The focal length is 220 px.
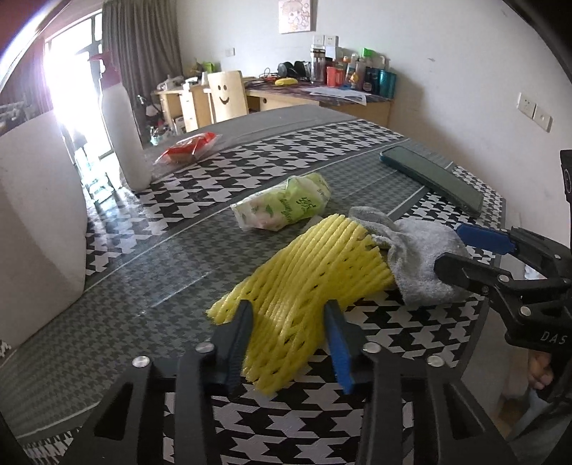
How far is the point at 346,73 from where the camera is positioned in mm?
822

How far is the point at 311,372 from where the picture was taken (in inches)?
4.29

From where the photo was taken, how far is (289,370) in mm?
98

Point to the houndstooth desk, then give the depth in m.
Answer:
[357,142], 0.319 m

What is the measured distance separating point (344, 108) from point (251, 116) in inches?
13.93

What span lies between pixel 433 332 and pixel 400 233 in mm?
75

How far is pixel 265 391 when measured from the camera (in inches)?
3.65

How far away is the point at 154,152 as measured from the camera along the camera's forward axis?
1.031 ft

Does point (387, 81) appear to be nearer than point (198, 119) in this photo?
Yes

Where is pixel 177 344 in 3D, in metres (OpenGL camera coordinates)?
(-0.069, -0.060, -0.116)

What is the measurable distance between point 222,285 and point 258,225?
0.176 ft

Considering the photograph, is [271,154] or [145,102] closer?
[271,154]

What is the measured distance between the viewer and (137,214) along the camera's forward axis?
20.0cm

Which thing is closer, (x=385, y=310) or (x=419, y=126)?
(x=385, y=310)

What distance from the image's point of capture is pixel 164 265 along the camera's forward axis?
0.156 m

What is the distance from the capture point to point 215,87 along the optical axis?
881 mm

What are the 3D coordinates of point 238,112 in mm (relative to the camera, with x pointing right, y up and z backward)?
(-236, 653, -887)

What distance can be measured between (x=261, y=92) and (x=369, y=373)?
0.948 meters
